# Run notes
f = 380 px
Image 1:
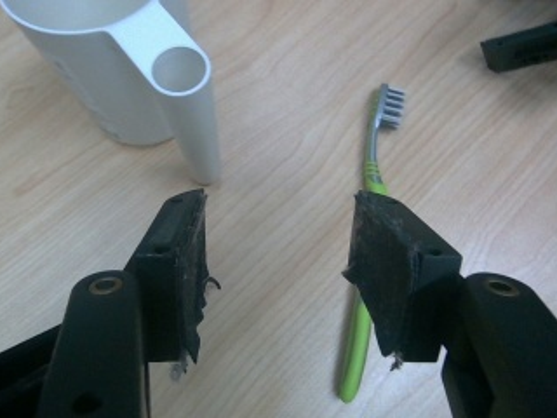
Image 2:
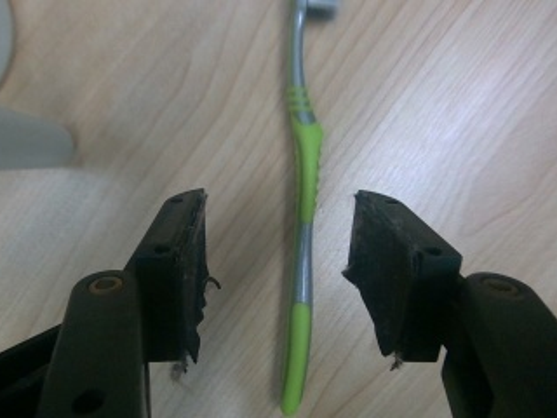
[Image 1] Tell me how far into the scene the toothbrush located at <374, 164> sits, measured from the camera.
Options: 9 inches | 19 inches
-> 9 inches
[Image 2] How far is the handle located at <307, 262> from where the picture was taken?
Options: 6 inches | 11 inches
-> 6 inches
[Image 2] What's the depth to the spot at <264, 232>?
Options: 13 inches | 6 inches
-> 6 inches
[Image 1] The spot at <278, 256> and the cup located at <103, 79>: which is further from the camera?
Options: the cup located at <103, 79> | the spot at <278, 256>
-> the spot at <278, 256>
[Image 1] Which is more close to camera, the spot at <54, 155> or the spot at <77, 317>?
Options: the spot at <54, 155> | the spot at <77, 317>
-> the spot at <77, 317>
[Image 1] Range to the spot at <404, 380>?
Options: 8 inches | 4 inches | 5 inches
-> 8 inches
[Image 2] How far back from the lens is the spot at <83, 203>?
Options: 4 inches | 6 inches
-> 6 inches
